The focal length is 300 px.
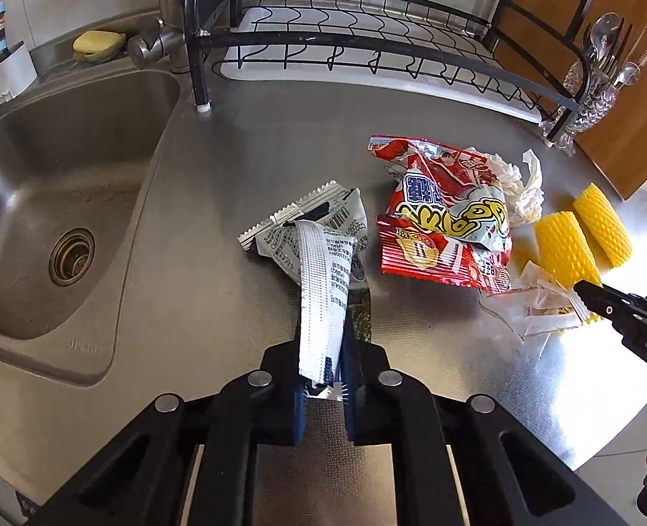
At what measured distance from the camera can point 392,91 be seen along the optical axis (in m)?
0.270

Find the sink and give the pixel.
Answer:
[32,165]

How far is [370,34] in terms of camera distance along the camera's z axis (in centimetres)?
26.9

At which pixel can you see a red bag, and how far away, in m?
[443, 229], 0.148 m

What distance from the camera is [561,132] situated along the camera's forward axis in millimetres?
258

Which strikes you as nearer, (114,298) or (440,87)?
(114,298)

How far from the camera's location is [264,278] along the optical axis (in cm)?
16.5

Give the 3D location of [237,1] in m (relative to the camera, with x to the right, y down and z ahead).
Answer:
(-0.121, -0.355, 0.282)

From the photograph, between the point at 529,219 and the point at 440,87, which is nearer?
the point at 529,219

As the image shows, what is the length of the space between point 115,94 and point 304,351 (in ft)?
1.523

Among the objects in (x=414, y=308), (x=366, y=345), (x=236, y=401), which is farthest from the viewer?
(x=414, y=308)

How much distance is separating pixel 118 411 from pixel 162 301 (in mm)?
70

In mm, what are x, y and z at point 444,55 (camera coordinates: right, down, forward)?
(96, -163, 183)

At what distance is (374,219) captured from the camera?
19.1 centimetres

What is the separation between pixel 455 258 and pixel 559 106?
338 mm

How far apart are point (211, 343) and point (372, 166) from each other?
163 mm

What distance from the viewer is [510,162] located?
246 millimetres

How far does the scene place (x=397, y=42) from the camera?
17.6 cm

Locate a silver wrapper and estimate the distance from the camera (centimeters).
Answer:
(325, 283), 9.8 centimeters

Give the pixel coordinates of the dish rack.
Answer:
[374, 43]

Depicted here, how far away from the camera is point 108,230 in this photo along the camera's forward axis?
408mm
